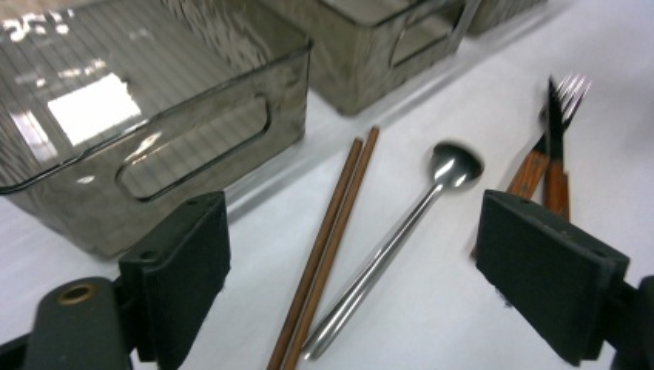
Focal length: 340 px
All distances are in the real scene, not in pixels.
(1) Pixel (292, 159) and pixel (161, 22): distance? Round it.
Solution: roughly 8 in
(2) quick check: pixel (312, 125) or pixel (252, 306) closer to cam?
Solution: pixel (252, 306)
(3) Is the distance from the camera to pixel (631, 96) smaller than the distance from the camera to the chopsticks at (327, 247)? Write 1 for yes and 0 for no.
Solution: 0
